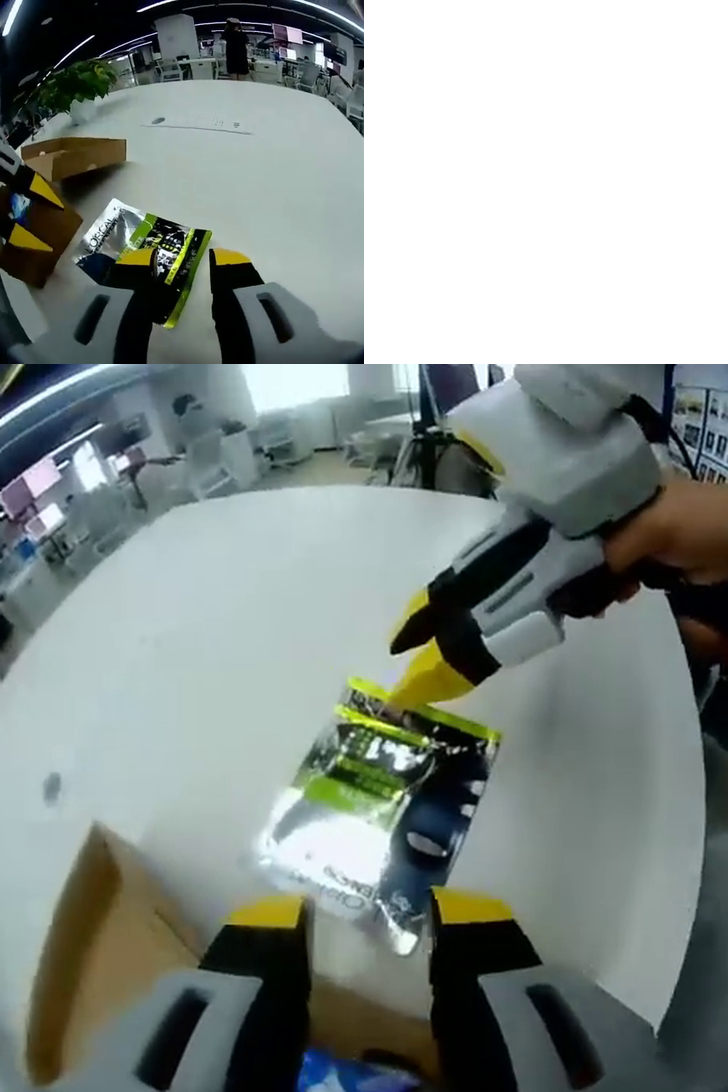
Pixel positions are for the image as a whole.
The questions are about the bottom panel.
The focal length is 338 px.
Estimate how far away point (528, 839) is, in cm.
19.2
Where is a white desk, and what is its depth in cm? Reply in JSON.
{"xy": [199, 635], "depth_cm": 32.2}
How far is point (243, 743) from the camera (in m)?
0.25
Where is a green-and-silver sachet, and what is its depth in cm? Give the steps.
Position in the image: (382, 811)
Opposite edges: (296, 775), (460, 848)
Apparent size = sqrt((460 - 296)^2 + (848 - 775)^2) = 180 px
True size ≈ 11.9 cm
Distance from the camera = focal length * true size / apparent size = 338 * 11.9 / 180 = 22.3 cm
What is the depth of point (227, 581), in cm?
37.3
